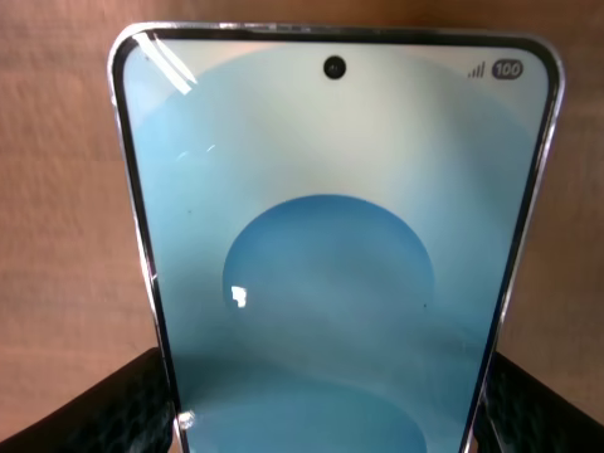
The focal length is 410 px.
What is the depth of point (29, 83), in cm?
7.5
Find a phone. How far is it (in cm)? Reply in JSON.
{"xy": [335, 146], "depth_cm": 6.5}
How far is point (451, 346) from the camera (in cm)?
8.0
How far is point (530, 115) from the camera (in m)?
0.063
